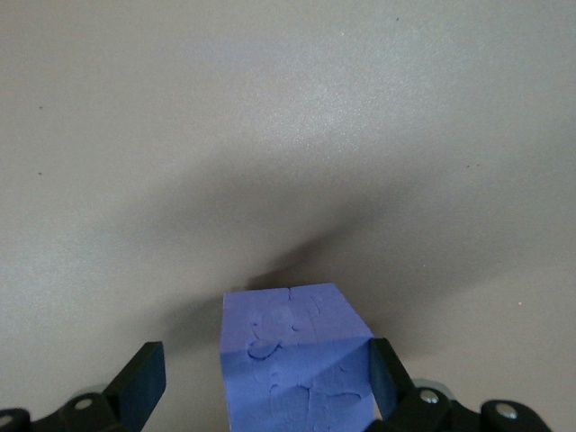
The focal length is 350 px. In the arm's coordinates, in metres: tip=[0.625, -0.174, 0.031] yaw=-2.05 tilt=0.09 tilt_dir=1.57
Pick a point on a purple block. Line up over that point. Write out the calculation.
Purple block: at (298, 361)
Spot straight below the gripper: (267, 344)
Error right in the image: about 0.016 m
Error up in the image: about 0.006 m, after correcting for the viewing angle (in raw pixels, the point is below the landing spot)
Image right, in the arm's axes = (cos(yaw), sin(yaw)) = (cos(-2.05), sin(-2.05)) = (-0.461, -0.887)
Image up, in the arm's axes = (-sin(yaw), cos(yaw)) = (0.887, -0.461)
Move = error right * image right + error up * image up = 0.016 * (-0.461, -0.887) + 0.006 * (0.887, -0.461) = (-0.002, -0.017) m
Target = tip + move = (0.625, -0.174) + (-0.002, -0.017) = (0.623, -0.191) m
Length of the move = sqrt((-0.002)^2 + (-0.017)^2) = 0.017 m
Lined up already (within 0.02 m)? 0.017 < 0.02, so yes
